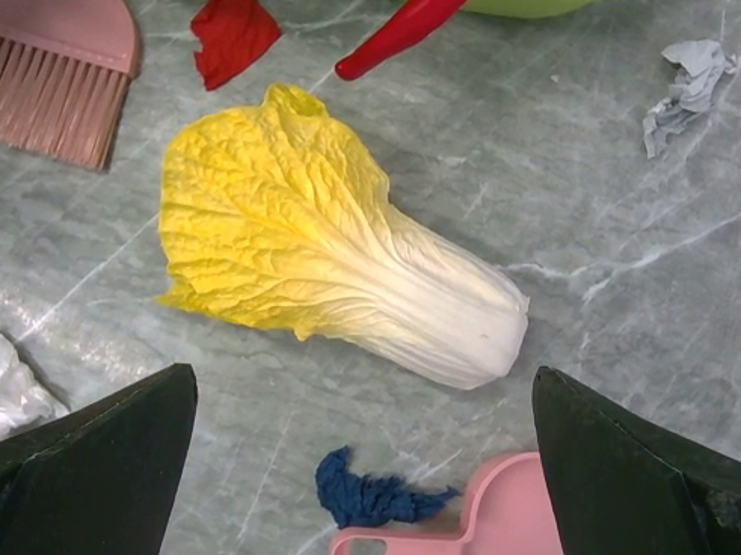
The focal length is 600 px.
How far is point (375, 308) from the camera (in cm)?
30.0
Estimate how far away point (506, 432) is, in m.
0.379
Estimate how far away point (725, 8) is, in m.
0.383
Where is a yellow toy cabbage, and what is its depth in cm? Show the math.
Position in the image: (285, 236)
Edges: (164, 176), (502, 273)
Span in the image = √((502 - 164)² + (273 - 176)²) = 352 px
Actual span ≈ 18.0 cm
Distance = focal length · actual span / span in the image = 600 · 18.0 / 352 = 30.7 cm
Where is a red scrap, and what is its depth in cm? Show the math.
Position in the image: (236, 29)
Edges: (200, 9), (253, 62)
Span in the image = √((253 - 200)² + (62 - 9)²) = 75 px
Actual span ≈ 4.5 cm
Distance = focal length · actual span / span in the image = 600 · 4.5 / 75 = 36.0 cm
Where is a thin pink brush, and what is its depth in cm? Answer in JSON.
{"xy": [41, 39], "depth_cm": 35.8}
